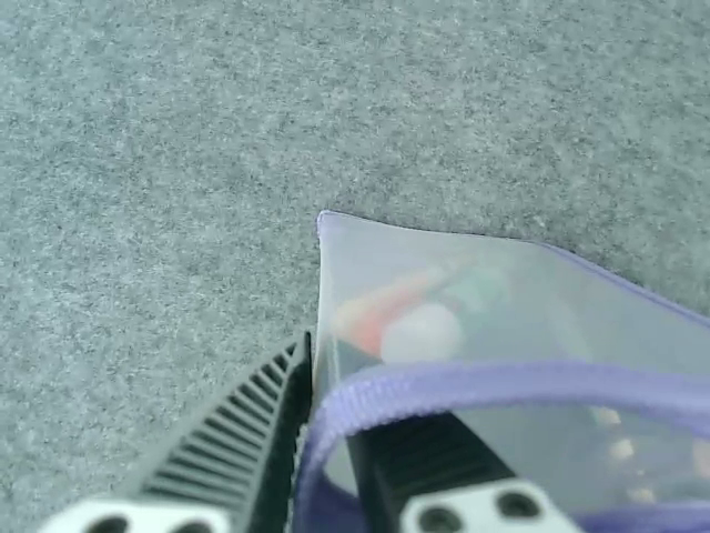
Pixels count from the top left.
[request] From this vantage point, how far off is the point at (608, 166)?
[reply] 30.7 cm
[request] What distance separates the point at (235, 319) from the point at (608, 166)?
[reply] 24.1 cm
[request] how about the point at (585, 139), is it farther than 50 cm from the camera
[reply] No
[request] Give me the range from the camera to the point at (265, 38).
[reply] 32.1 cm
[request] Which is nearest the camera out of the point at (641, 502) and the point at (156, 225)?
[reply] The point at (641, 502)
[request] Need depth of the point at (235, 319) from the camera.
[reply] 27.9 cm
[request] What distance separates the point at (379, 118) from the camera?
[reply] 31.0 cm
